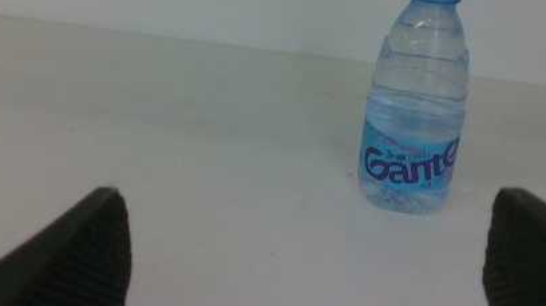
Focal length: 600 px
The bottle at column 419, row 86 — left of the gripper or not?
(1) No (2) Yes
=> (1)
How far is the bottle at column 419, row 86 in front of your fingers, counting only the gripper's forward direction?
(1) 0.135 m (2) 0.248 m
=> (2)
